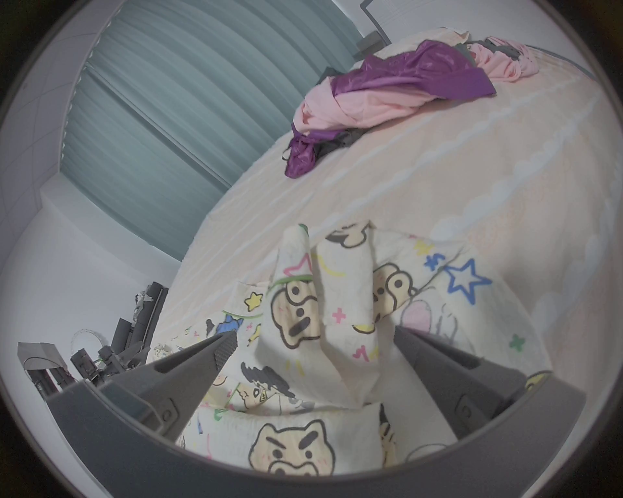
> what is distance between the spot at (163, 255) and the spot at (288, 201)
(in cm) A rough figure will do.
Approximately 266 cm.
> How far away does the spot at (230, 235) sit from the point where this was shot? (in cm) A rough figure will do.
Approximately 41 cm.
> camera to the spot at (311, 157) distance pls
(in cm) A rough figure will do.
Approximately 28 cm.
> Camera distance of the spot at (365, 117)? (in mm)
Approximately 201 mm.
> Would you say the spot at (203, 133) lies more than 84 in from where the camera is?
No.
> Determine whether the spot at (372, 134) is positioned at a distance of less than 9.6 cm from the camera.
No.
